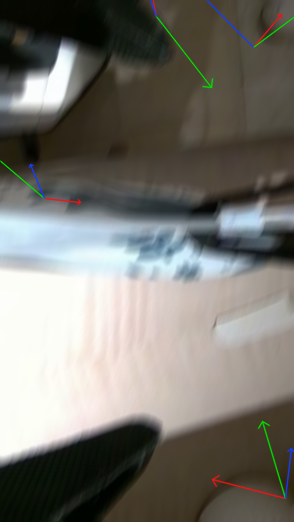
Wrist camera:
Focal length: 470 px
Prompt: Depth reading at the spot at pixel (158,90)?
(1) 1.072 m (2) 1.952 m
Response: (1) 1.072 m

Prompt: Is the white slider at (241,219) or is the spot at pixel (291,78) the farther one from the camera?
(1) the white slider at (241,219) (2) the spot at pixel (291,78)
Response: (2) the spot at pixel (291,78)

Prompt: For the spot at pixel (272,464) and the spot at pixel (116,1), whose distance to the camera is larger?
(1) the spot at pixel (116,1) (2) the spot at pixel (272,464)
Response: (2) the spot at pixel (272,464)

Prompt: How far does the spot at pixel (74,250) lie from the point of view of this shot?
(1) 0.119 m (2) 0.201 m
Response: (2) 0.201 m

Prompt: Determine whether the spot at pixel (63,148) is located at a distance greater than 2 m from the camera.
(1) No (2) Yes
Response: (1) No

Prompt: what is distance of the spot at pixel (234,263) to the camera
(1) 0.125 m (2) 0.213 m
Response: (2) 0.213 m

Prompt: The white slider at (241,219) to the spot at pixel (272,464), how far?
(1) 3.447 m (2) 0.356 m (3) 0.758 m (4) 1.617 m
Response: (2) 0.356 m

